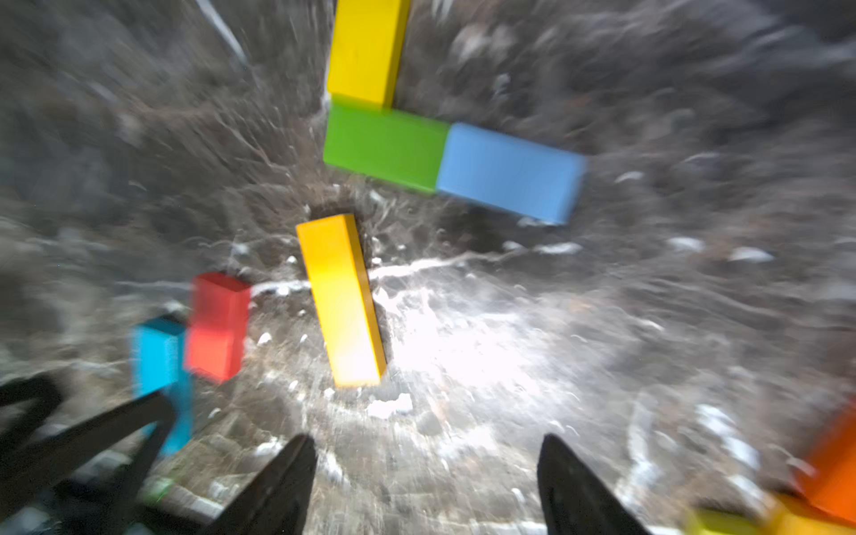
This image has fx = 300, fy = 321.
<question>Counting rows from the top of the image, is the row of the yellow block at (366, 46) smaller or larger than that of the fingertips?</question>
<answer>smaller</answer>
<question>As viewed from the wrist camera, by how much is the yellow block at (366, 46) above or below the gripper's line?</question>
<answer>up: 114 mm</answer>
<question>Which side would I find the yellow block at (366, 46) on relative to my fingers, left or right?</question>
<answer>left</answer>
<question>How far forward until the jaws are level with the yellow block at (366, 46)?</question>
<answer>108 mm</answer>
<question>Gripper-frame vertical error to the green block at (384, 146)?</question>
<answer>up: 74 mm</answer>
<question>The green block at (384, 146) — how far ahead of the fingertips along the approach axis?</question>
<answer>95 mm</answer>
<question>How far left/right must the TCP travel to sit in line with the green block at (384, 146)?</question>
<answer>left: 21 mm</answer>
